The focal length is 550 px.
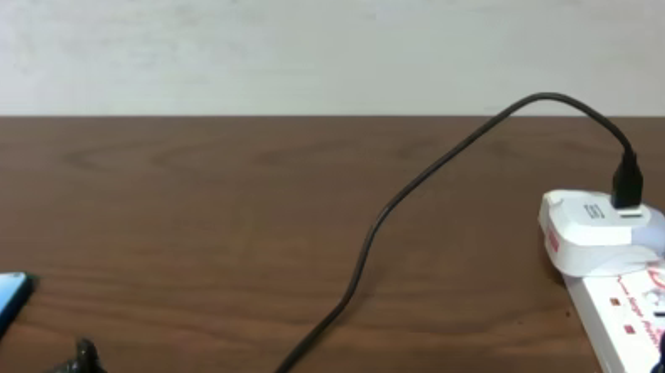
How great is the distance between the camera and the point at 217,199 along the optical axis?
0.477m

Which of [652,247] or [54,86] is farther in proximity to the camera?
[54,86]

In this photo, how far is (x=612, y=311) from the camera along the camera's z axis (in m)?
0.296

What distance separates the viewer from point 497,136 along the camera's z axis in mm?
552

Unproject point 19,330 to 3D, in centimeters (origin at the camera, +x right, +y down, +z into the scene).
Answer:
(-19.6, 9.0, 35.1)

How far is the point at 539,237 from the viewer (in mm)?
398

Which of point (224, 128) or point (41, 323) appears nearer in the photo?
point (41, 323)

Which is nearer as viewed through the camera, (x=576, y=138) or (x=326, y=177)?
(x=326, y=177)

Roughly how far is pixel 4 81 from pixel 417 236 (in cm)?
51.9

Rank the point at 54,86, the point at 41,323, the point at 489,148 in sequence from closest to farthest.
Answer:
the point at 41,323 → the point at 489,148 → the point at 54,86

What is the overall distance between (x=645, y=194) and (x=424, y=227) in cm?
19.7

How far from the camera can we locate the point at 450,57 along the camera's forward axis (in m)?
0.580

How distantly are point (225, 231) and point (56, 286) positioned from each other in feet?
0.401

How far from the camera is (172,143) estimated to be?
1.910 ft

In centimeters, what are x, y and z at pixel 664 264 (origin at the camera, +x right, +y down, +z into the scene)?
(20.9, 4.9, 32.6)

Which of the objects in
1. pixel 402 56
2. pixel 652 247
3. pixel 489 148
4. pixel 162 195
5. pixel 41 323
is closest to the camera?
pixel 652 247

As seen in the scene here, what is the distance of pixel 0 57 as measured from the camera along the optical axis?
0.632 m

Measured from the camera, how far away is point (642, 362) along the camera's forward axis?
0.264 m

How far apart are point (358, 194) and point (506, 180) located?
132mm

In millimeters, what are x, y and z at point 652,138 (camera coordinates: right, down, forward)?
(326, -49, 532)

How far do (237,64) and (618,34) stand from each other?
1.329 feet

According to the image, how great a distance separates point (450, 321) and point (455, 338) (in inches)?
0.54

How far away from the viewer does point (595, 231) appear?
31.1 cm
